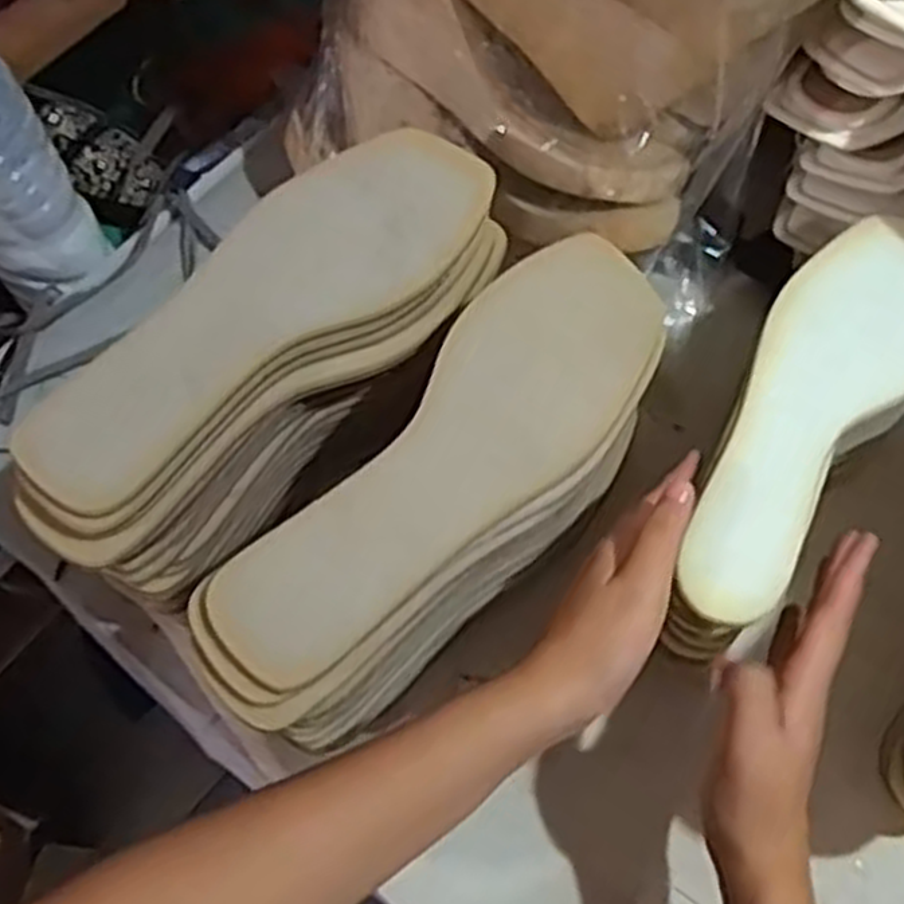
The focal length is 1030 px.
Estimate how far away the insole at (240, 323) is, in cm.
45.9
